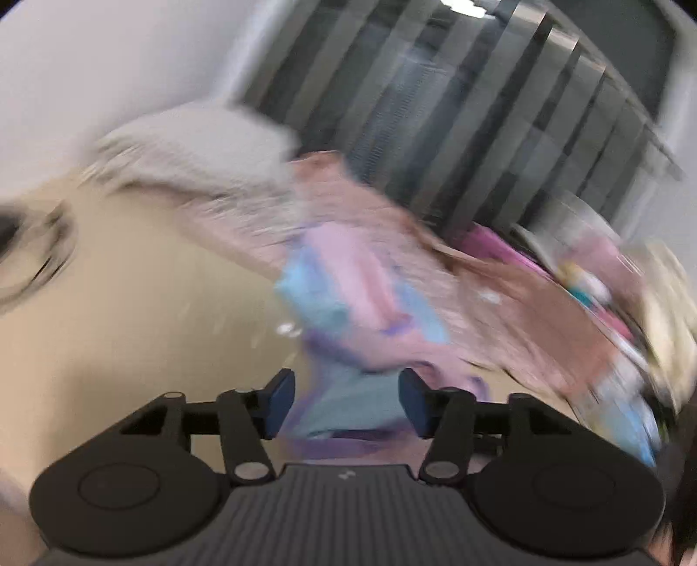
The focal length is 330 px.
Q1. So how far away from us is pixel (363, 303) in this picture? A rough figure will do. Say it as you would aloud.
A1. forty centimetres

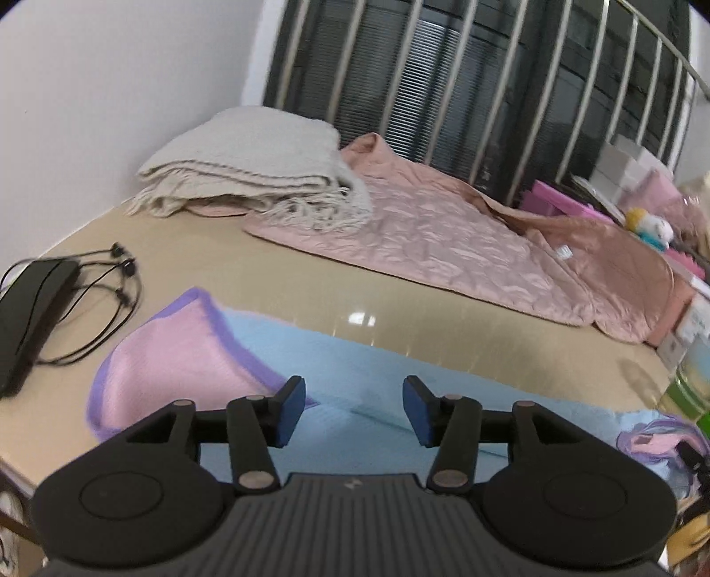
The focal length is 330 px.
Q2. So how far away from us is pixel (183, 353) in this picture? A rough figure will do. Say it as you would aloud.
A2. twenty-one centimetres

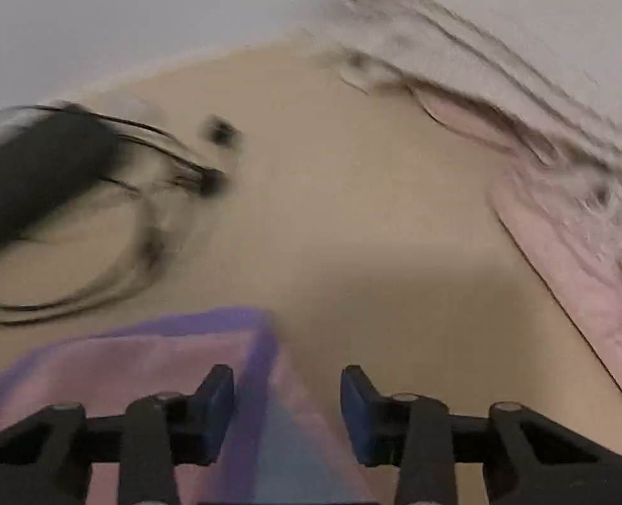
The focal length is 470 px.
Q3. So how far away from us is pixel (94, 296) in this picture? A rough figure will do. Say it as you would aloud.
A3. twenty-one centimetres

